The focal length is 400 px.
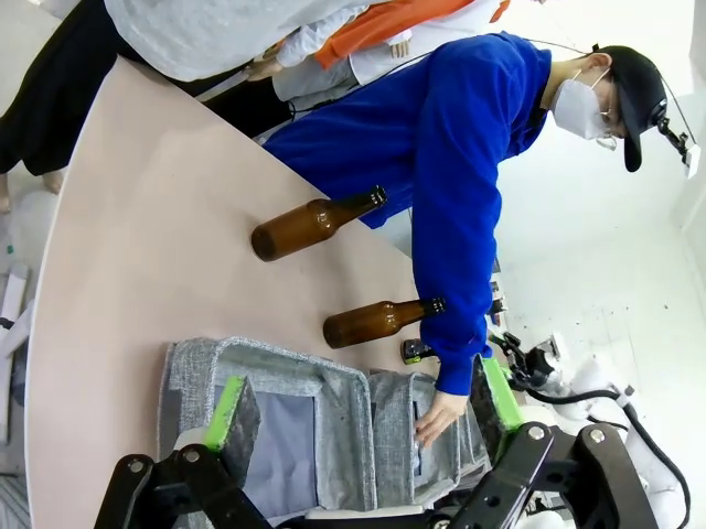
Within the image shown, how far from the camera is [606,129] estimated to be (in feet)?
1.955

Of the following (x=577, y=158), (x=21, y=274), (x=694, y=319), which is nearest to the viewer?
(x=21, y=274)

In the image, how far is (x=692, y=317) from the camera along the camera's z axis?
2.542m

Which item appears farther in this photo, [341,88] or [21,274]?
[341,88]

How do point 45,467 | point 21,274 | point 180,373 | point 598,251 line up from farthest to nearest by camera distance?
1. point 598,251
2. point 21,274
3. point 180,373
4. point 45,467

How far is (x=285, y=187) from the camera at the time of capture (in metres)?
0.645

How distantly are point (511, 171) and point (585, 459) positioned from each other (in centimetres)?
270.1

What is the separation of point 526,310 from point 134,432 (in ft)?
12.044

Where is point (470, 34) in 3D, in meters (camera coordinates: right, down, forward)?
(0.398, -0.806, 1.154)

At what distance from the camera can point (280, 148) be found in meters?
0.756

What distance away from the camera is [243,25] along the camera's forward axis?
0.393 meters

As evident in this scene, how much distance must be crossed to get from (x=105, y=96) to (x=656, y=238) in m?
3.955

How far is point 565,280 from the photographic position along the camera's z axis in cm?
334.3

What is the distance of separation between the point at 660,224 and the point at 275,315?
149.20 inches

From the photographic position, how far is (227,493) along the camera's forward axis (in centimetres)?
7.9

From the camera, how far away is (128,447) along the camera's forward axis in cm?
29.4

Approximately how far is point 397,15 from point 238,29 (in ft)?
2.715

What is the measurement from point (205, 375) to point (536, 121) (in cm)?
73.8

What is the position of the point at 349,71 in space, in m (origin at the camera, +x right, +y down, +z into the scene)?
(-0.017, -0.724, 1.322)

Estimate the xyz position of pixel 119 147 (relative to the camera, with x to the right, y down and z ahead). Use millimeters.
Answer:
(-259, -136, 373)

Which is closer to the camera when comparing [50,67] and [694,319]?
[50,67]

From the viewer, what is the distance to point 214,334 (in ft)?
1.416

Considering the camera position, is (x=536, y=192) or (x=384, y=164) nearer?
(x=384, y=164)
